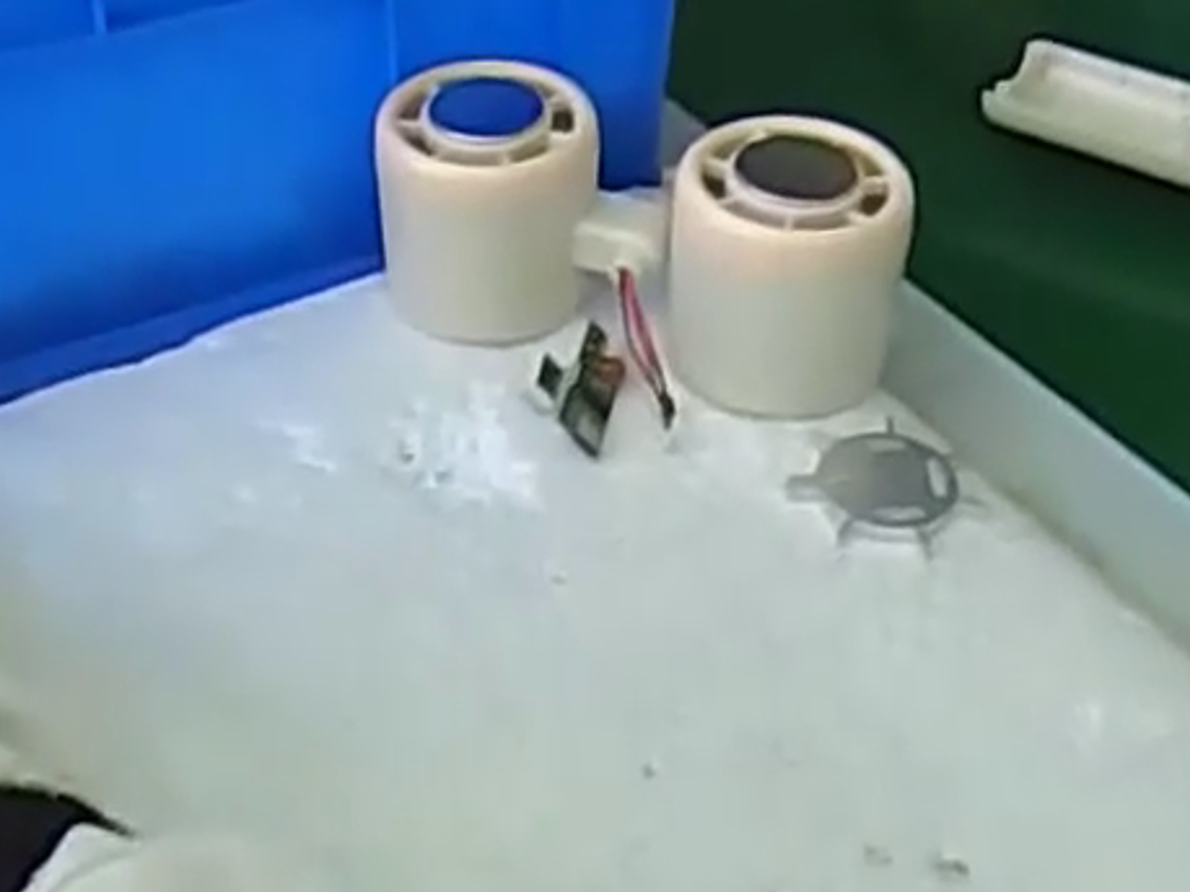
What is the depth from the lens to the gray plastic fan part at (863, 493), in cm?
40.6
